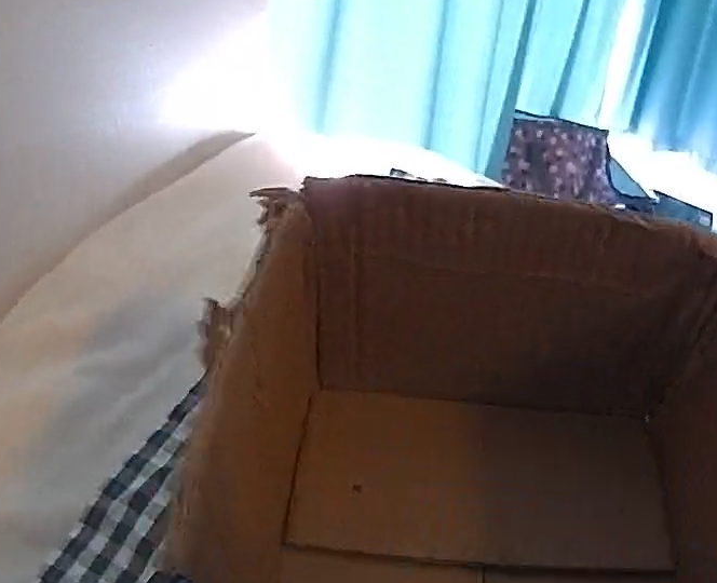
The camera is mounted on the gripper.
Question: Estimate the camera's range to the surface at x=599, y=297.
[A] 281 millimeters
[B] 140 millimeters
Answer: A

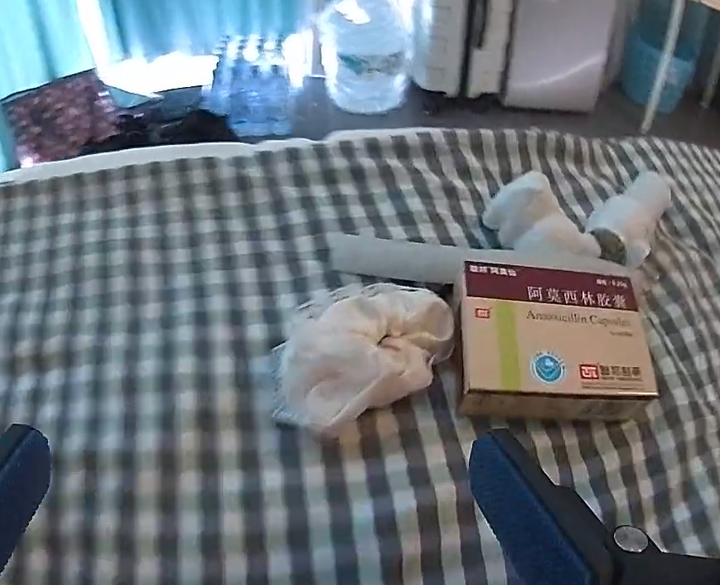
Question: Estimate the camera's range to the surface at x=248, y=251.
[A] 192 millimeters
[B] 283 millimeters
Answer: B

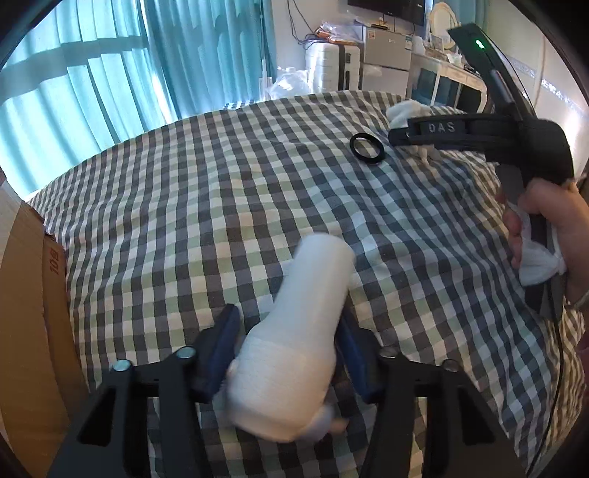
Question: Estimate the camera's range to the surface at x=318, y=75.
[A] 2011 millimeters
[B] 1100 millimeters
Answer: B

